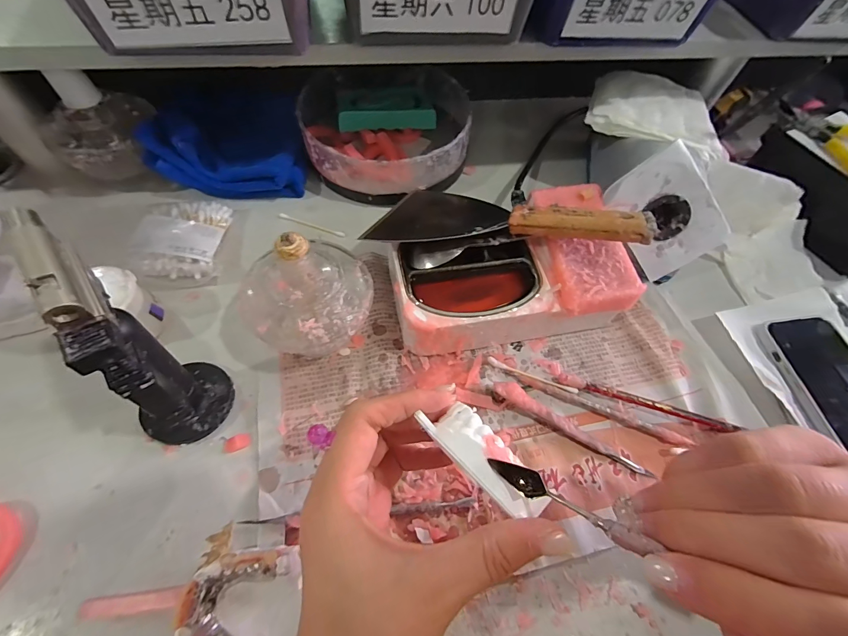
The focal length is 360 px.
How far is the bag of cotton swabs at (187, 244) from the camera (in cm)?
32.6
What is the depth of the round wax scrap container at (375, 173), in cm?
40.3
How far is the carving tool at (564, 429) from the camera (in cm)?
28.1
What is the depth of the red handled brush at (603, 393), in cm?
30.0
